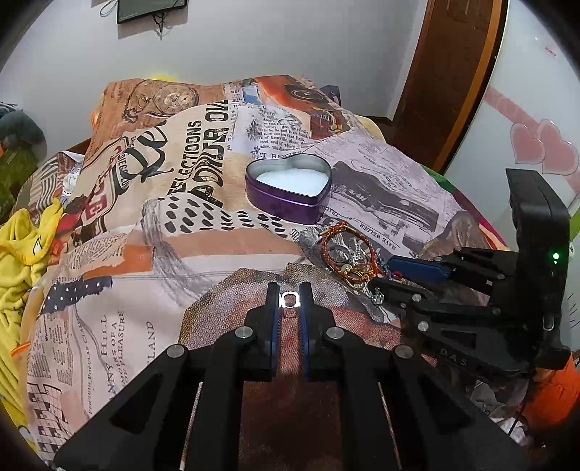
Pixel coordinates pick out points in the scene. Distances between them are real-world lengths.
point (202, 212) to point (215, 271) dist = 8 cm
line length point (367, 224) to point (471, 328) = 16 cm
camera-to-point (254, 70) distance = 114 cm
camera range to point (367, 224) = 23 cm
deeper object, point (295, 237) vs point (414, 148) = Point (414, 148)
